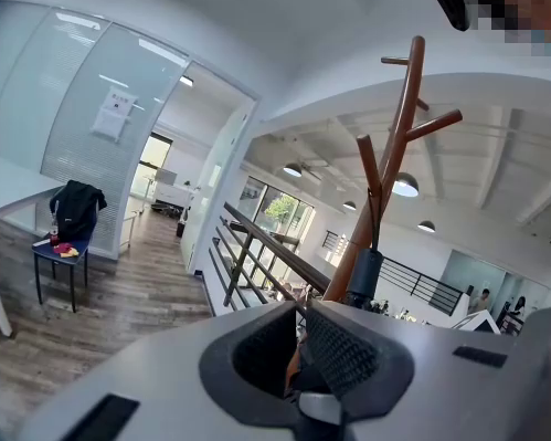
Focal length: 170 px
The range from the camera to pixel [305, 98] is one hundred thirty-five centimetres.
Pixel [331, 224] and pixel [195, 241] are four hundred eighty-eight centimetres apart.
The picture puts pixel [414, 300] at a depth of three hundred ninety centimetres.
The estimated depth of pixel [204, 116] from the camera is three hundred fifty-five centimetres.
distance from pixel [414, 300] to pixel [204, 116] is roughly seven hundred ninety-two centimetres
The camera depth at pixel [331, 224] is five hundred eighty-six centimetres.
